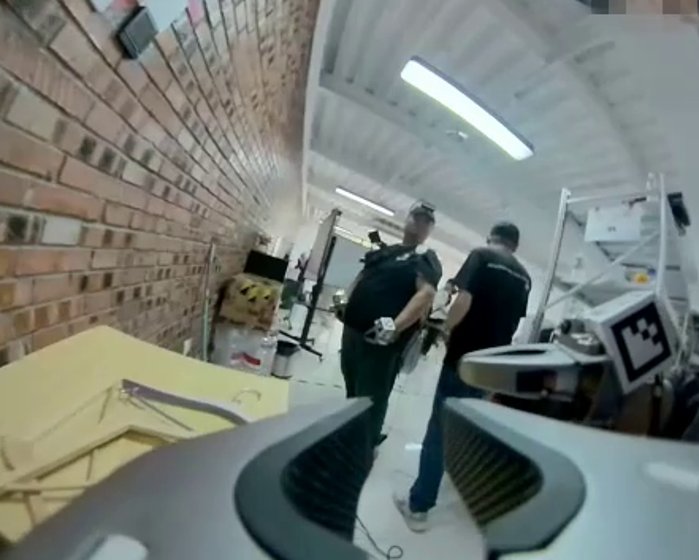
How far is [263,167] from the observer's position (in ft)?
5.84

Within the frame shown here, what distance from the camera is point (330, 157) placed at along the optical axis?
11.598 feet

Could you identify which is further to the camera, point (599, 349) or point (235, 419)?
point (235, 419)

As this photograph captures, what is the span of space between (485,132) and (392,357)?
5.769 feet

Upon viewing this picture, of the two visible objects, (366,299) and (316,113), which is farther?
(316,113)

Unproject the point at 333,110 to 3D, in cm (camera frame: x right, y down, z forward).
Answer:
(-27.4, -202.2, 257.8)

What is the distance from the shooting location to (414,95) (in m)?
1.91

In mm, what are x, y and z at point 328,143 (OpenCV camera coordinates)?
(-368, -1994, 3313)

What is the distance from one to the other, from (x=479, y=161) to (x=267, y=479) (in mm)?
3106

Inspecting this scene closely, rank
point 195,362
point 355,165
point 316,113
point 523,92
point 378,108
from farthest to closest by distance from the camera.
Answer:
point 355,165 → point 316,113 → point 378,108 → point 523,92 → point 195,362

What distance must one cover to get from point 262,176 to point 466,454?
2.11 meters

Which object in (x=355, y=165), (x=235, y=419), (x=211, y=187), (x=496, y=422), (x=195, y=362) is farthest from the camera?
(x=355, y=165)

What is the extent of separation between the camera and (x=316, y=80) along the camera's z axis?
177.0cm

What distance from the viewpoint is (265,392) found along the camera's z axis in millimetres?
600

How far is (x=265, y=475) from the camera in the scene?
2.25 inches

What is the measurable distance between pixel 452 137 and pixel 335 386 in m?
2.95

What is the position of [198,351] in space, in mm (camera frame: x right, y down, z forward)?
(-1090, 490, 1610)

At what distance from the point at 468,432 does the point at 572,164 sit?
9.503ft

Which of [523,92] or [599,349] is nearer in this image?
[599,349]

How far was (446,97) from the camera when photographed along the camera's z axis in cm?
130.8

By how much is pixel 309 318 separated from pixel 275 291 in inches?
48.34

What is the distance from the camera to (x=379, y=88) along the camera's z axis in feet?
6.50

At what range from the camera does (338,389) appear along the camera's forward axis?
2.28 meters
